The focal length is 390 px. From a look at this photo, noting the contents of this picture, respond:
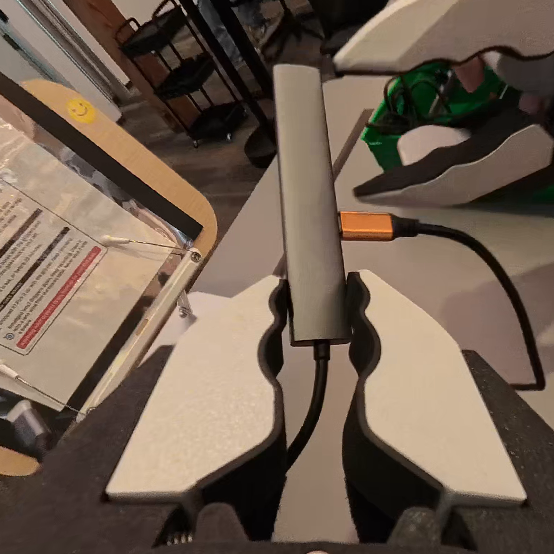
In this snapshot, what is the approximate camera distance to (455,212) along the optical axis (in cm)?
47.9

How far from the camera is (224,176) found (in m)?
2.454

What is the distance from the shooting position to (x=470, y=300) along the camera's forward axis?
397mm

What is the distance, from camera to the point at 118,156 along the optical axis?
45.1 cm

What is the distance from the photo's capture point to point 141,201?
456 mm

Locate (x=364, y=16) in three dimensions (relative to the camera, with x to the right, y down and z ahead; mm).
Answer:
(308, -865, 1345)

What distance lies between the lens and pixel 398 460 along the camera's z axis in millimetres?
63

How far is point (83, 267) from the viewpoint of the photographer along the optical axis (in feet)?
1.375

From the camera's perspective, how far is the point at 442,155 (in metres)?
0.170

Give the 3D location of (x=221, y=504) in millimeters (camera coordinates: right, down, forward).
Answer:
(-8, 36, 59)

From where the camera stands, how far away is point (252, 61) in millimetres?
2579

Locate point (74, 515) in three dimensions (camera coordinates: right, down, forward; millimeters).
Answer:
(-30, 37, 61)
